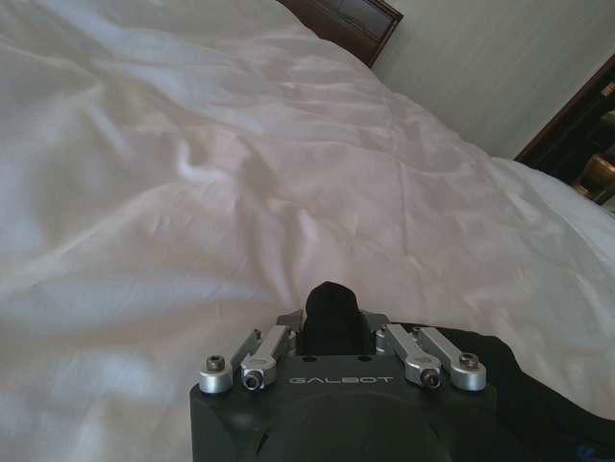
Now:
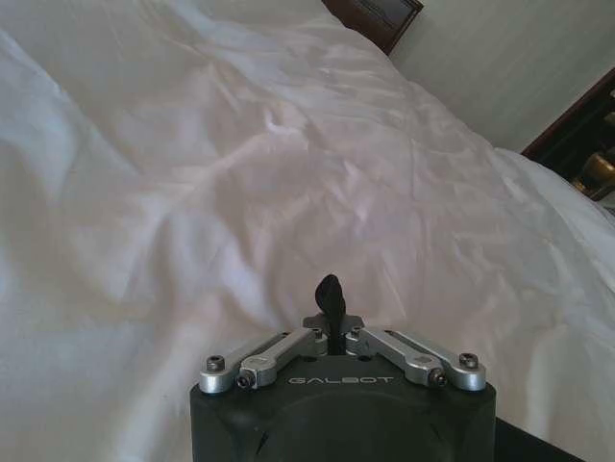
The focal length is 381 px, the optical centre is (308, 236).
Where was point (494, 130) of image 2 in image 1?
[486, 136]
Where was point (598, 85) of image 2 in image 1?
[588, 84]
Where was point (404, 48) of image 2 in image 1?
[387, 59]
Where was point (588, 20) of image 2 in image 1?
[572, 20]
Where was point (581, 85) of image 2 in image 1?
[572, 85]
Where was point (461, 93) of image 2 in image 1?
[450, 101]
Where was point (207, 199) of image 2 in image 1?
out of view
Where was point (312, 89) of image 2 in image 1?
[267, 110]
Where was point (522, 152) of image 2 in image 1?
[516, 157]
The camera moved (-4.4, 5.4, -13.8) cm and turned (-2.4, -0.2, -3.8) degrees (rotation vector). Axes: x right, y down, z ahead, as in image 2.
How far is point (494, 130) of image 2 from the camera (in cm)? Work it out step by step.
Same point in image 1: (486, 136)
Lens distortion: small
With the camera's turn undone = (486, 136) rotated by (2.4, 0.2, 3.8) degrees = (497, 131)
Disparity in x = 497 - 494 = 3 px, too small to triangulate
Estimated depth ≈ 333.8 cm
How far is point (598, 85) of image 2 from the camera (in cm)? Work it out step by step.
Same point in image 1: (588, 84)
Lens distortion: small
With the camera's turn undone = (588, 84) rotated by (2.4, 0.2, 3.8) degrees = (605, 84)
Disparity in x = 605 - 598 = 7 px, too small to triangulate
Estimated depth ≈ 297.1 cm
